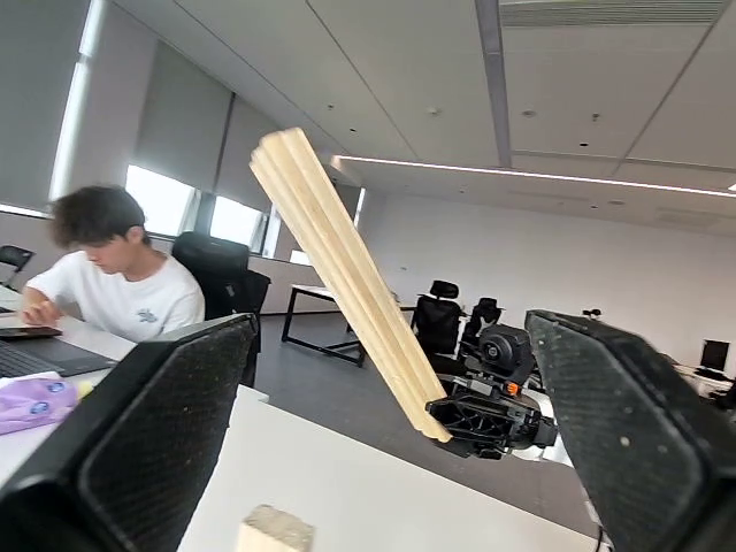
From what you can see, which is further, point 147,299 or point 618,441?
point 147,299

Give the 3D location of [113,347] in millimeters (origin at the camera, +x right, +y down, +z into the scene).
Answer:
(-695, 128, 912)

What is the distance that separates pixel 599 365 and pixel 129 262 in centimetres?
114.0

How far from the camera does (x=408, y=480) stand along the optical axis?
63.1cm

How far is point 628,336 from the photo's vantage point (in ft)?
0.224

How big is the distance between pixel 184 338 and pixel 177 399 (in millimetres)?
11

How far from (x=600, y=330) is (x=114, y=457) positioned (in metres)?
0.087

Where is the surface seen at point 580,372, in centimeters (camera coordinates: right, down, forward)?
(4.2, 1.5, 7.3)

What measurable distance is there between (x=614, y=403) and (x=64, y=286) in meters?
1.371

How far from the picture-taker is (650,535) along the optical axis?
0.056 m

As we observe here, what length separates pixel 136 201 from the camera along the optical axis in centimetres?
94.3

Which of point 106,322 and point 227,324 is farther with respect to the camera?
point 106,322

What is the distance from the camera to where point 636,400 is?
2.28 inches

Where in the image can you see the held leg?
(345, 277)

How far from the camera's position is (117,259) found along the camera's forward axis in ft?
3.000

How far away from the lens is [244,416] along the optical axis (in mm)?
717

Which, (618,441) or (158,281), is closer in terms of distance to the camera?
(618,441)

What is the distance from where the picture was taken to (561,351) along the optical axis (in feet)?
0.264
